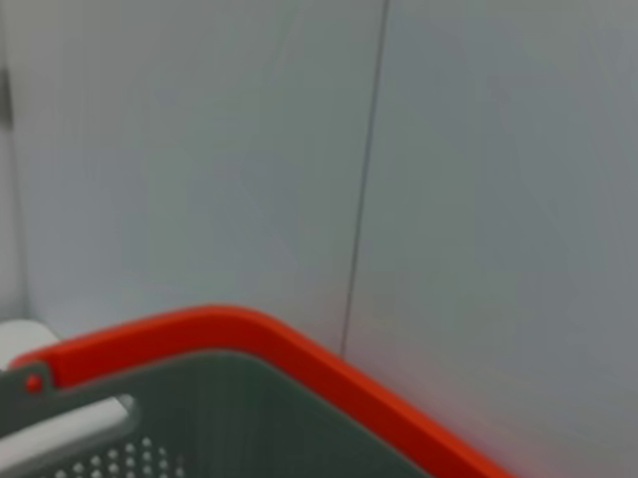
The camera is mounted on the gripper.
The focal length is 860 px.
viewer distance to point (40, 388) - 42.4 cm
depth reading for point (573, 246) - 34.5 cm
dist point (601, 390) to point (507, 210) - 8.2 cm
measured distance point (573, 246) to point (129, 370) - 23.7 cm
camera depth of point (507, 210) - 36.5 cm
